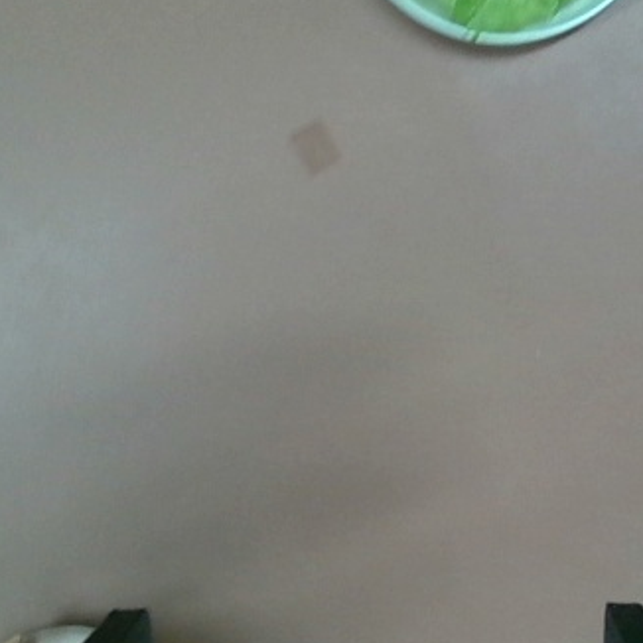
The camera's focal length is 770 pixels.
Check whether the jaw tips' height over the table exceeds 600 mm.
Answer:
No
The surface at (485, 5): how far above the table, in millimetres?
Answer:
It's 31 mm up.
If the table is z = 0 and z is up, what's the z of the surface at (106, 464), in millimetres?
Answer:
Its height is 0 mm.
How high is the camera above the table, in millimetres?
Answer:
The camera is at 507 mm.
